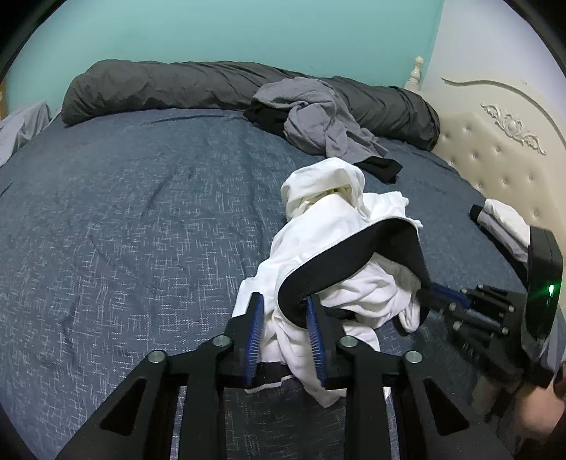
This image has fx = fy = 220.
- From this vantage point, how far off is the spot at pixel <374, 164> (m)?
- 0.531 metres
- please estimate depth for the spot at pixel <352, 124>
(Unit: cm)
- 68.7 centimetres
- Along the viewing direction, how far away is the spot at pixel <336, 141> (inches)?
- 19.6 inches
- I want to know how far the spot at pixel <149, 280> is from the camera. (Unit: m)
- 0.183 metres
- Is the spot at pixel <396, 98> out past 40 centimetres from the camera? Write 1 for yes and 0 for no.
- 1
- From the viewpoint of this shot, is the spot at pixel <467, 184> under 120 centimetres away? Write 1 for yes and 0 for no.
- 1
